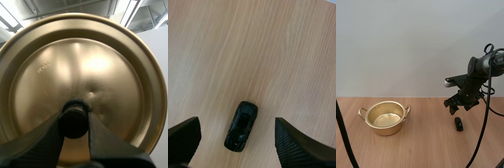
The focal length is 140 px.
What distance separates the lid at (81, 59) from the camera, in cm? 14.4 cm
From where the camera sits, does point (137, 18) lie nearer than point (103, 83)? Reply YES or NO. NO
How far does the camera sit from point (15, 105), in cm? 15.0 cm
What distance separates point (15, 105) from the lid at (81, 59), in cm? 8.7 cm
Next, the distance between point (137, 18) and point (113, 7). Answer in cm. 130.8 cm
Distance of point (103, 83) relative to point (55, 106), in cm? 5.6 cm
